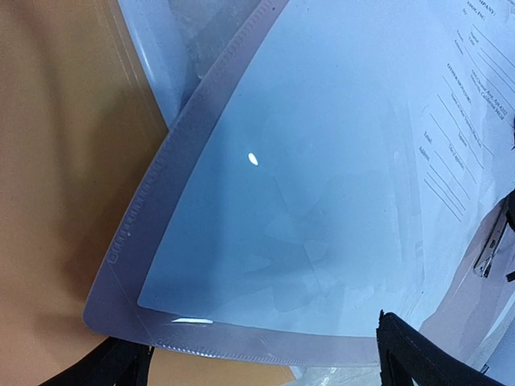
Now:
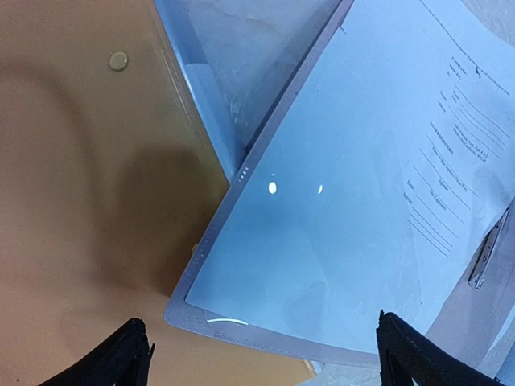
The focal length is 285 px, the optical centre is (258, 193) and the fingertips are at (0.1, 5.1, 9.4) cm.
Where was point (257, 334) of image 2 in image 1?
[222, 338]
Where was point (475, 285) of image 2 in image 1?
[481, 272]
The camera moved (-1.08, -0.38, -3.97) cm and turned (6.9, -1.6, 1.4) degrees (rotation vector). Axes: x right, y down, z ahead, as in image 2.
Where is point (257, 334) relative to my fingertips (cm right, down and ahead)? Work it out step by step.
Same point in image 1: (222, 338)
Lens distortion: large, but it has little effect on this depth
With the camera's turn undone = (222, 338) rotated by (-6.9, 1.6, -1.4) degrees = (232, 385)
Disparity in y = 385 - 334 = 51 px
Pixels from centre = 385 - 193 = 192 px
Depth = (focal length * move down - pixels from centre * move ahead) / disparity = (285 * (-0.38) - 192 * (-3.97)) / 51 = (-108.3 - (-762.24)) / 51 = 653.94 / 51 = 12.8 cm
Right of the camera ≈ 0.0 cm
Down from the camera ≈ 6.9 cm
Offset = (right, down, depth) - fingertips = (0.0, 6.9, 12.8) - (0.1, 5.1, 9.4) = (-0.1, 1.8, 3.4) cm
Would the fingertips close on that exact spot? no
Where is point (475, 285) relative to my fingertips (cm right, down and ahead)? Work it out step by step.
Same point in image 1: (481, 272)
Lens distortion: large, but it has little effect on this depth
With the camera's turn undone = (481, 272) rotated by (-6.9, 1.6, -1.4) degrees = (506, 307)
Disparity in x = 506 - 475 = 31 px
Pixels from centre = 506 - 258 = 248 px
Depth = (focal length * move right - pixels from centre * move ahead) / disparity = (285 * (-1.08) - 248 * (-3.97)) / 31 = (-307.8 - (-984.56)) / 31 = 676.76 / 31 = 21.8 cm
Right of the camera ≈ 22.0 cm
Down from the camera ≈ 9.2 cm
Offset = (right, down, depth) - fingertips = (22.0, 9.2, 21.8) - (0.1, 5.1, 9.4) = (21.9, 4.1, 12.4) cm
Would the fingertips close on that exact spot? no
